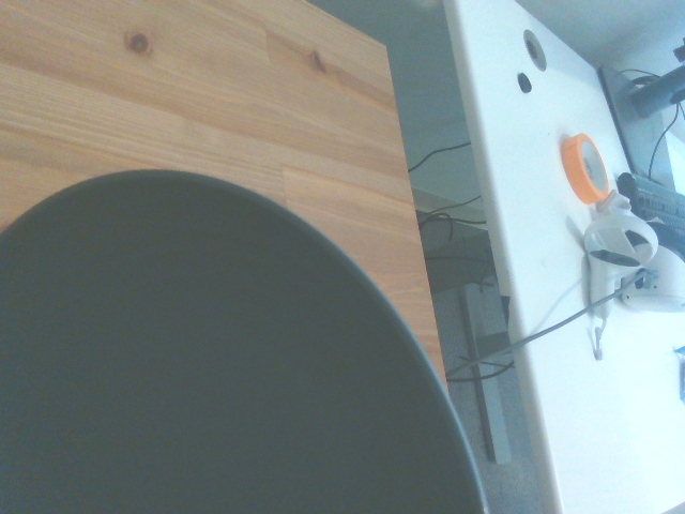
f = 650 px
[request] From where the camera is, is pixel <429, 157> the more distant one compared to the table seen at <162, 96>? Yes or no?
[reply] yes
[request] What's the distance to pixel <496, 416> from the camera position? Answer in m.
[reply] 1.881
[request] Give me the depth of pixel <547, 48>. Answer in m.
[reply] 1.054
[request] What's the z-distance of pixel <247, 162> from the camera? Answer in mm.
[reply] 500
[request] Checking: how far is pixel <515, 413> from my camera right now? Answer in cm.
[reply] 197.7
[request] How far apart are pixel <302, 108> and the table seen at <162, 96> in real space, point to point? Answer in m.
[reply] 0.146
